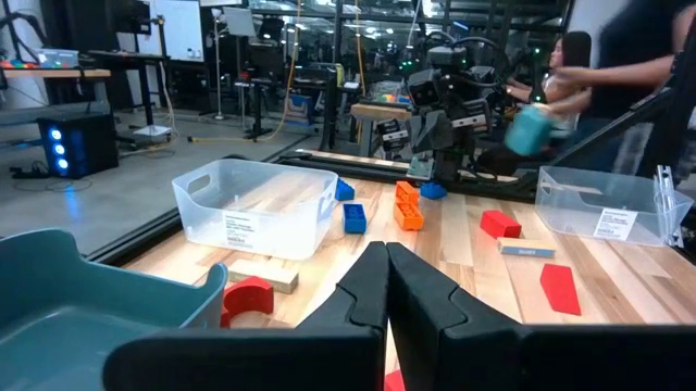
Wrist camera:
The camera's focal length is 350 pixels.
1. What distance separates the red arch near (249, 299) from the camera (inches)? A rough figure will do.
13
2. the camera and the spot at (589, 198) less than 13in apart?
no
3. What is the depth value of the spot at (269, 57) (inches)? A rough figure will do.
131
4. how about the spot at (427, 293), is it farther than 5in from the camera
no
5. How far is the spot at (139, 144) from me, looking through this camera (inches)? A rough figure will do.
130
6. Looking at this photo, what's the depth of the spot at (525, 304) (inches)? A rough figure will do.
14
7. Can you tell if the spot at (135, 324) is more than 5.9in away from the camera?
yes
8. For the log: distance between the red arch near (249, 299) and the spot at (589, 198) (inches)? A rough figure will do.
25
